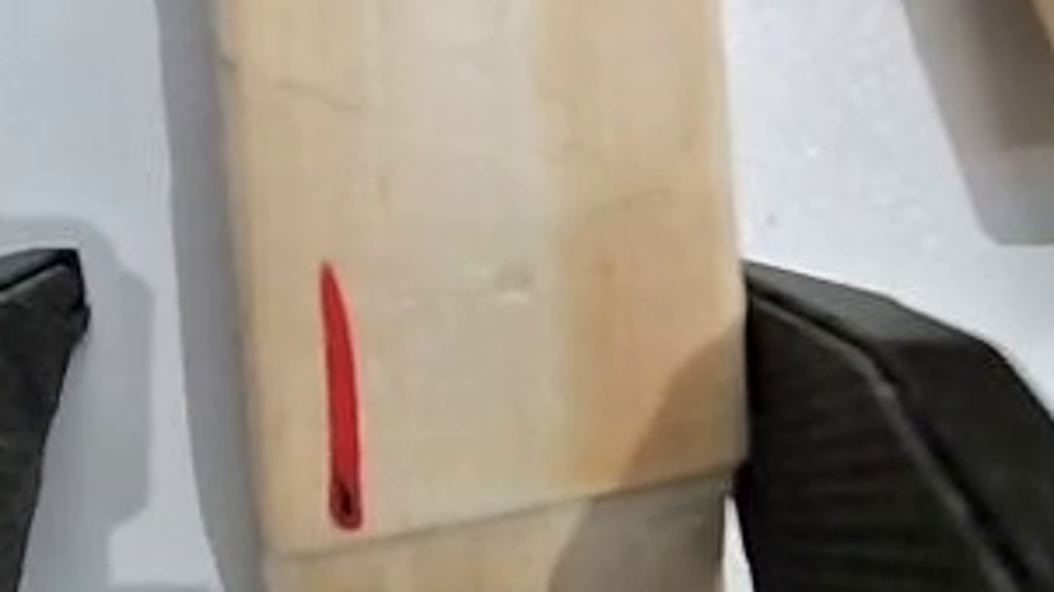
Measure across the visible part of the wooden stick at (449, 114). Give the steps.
Actual span ≈ 4.2 cm
Endpoints: (230, 133), (718, 91)
Apparent span = sqrt((718 - 230)^2 + (133 - 91)^2) = 490 px
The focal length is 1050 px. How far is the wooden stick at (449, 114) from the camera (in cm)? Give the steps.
Depth = focal length * actual span / apparent span = 1050 * 4.2 / 490 = 9.0 cm
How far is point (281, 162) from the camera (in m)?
0.084
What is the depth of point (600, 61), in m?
0.090
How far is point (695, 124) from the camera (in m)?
0.091
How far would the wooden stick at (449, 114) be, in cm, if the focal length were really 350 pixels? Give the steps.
Depth = focal length * actual span / apparent span = 350 * 4.2 / 490 = 3.0 cm
